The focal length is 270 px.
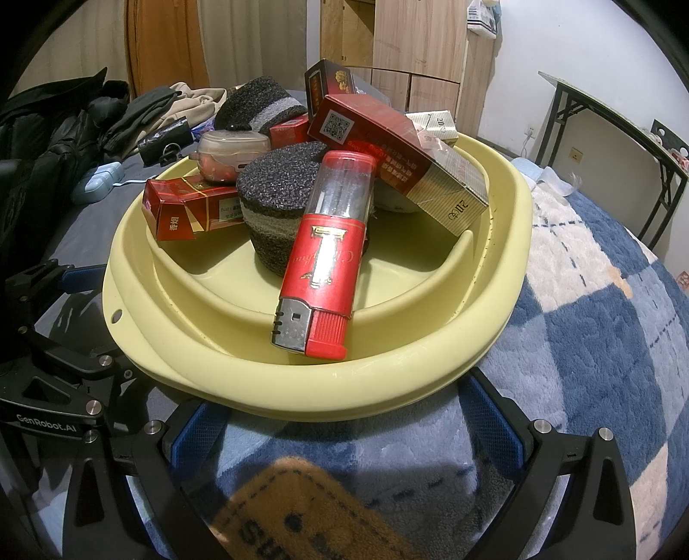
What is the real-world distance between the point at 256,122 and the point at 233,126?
0.016 m

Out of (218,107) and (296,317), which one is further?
(218,107)

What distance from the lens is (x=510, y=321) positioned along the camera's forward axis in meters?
0.110

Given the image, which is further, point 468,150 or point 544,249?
point 468,150

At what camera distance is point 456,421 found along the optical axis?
0.287ft

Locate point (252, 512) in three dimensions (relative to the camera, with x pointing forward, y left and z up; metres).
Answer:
(0.067, 0.033, -0.075)

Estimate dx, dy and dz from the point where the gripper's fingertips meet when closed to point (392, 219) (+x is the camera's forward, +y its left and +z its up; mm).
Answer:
(17, -25, 81)

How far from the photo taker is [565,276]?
123mm

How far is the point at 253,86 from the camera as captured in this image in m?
0.134

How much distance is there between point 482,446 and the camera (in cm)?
7.9

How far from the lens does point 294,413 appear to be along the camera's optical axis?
64 millimetres

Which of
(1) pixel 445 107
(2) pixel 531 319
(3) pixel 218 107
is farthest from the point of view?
(1) pixel 445 107

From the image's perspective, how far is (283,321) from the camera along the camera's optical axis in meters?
0.071

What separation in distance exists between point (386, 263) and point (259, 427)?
91mm

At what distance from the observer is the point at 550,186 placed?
18.0 cm

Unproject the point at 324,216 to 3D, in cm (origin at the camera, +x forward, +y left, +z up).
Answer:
(7.7, 0.7, 2.4)

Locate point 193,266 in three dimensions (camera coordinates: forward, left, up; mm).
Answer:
(128, 83, 17)

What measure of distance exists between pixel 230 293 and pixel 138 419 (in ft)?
0.257

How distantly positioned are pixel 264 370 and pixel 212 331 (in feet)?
0.134

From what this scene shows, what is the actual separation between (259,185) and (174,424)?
93mm

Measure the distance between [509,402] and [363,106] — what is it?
12.5cm

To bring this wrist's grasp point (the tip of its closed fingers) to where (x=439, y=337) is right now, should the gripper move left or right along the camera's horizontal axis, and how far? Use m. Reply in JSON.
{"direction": "right", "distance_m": 0.024}

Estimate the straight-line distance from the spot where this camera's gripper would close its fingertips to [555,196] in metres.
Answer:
0.226

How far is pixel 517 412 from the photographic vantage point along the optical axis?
6.8 cm

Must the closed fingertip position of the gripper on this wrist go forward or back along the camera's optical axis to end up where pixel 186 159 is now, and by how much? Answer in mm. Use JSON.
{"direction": "forward", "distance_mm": 38}

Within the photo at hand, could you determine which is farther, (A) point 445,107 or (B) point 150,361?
(A) point 445,107

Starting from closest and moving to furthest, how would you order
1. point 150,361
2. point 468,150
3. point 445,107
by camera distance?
point 150,361, point 468,150, point 445,107
